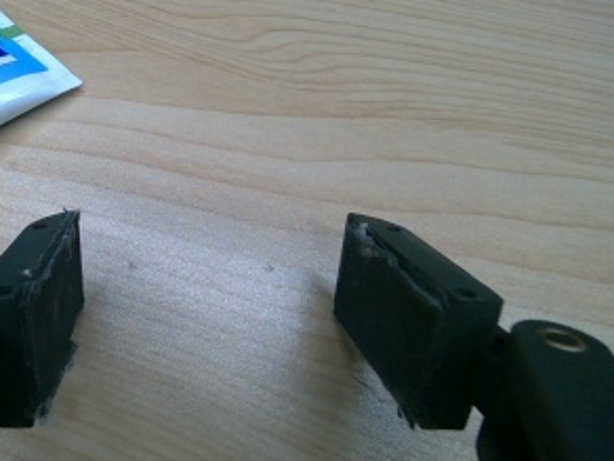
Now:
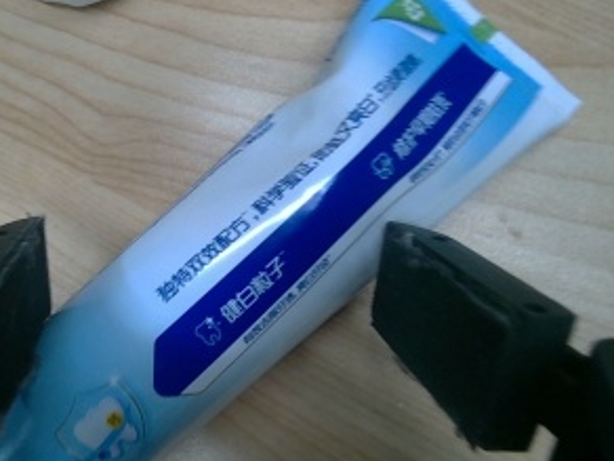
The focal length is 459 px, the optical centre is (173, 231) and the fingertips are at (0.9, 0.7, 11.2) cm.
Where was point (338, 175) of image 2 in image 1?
out of view
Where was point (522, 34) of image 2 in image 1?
[48, 35]
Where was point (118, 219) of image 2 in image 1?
out of view
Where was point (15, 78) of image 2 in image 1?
out of view
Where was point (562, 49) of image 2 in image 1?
[74, 41]
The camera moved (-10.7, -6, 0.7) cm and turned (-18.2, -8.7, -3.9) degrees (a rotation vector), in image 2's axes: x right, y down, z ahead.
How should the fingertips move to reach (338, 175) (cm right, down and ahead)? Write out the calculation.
Same point in image 1: out of view, so can't triangulate
Estimated depth ≈ 9.4 cm
Right of the camera = (x − centre x) × depth / focal length = (338 − 173) × 9.4 / 459 = 3.4 cm
Down from the camera = (y − centre y) × depth / focal length = (175 − 231) × 9.4 / 459 = -1.1 cm
Offset = (right, down, depth) − fingertips = (3.4, -1.1, 9.4) − (0.9, 0.7, 11.2) = (2.5, -1.8, -1.8) cm
Between the fingers? no
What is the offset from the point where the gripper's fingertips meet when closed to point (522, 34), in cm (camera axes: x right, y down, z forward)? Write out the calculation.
Same point in image 1: (48, 35)
Lens distortion: small
With the camera's turn undone = (48, 35) rotated by (18.2, 8.7, 3.9) degrees = (123, -170)
Shift in x = 123 − 522 = -399 px
Pixels from centre = 123 − 173 = -50 px
Depth = (focal length × move right − pixels from centre × move ahead) / shift = (459 × (-10.7) − (-50) × 0.7) / (-399) = (-4911.3 − (-35)) / (-399) = -4876.3 / (-399) = 12.2 cm
Right of the camera = (x − centre x) × depth / focal length = (522 − 173) × 12.2 / 459 = 9.3 cm
Down from the camera = (y − centre y) × depth / focal length = (34 − 231) × 12.2 / 459 = -5.2 cm
Offset = (right, down, depth) − fingertips = (9.3, -5.2, 12.2) − (0.9, 0.7, 11.2) = (8.4, -5.9, 1.0) cm
Between the fingers? no
